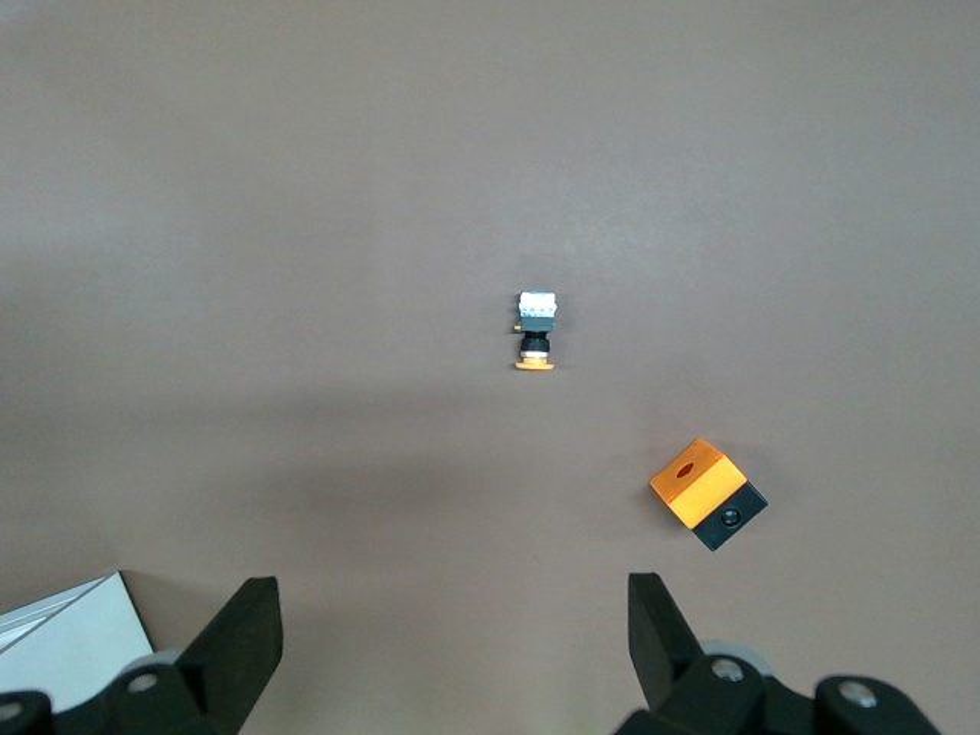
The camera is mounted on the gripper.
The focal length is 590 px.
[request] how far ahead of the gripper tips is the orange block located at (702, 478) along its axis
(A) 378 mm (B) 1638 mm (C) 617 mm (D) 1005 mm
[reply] A
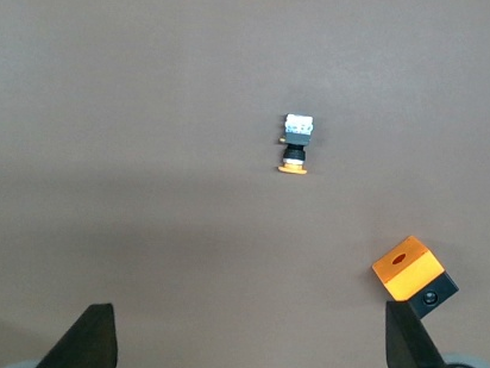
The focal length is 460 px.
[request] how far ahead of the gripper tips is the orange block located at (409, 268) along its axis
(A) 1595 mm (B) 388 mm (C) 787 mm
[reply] B
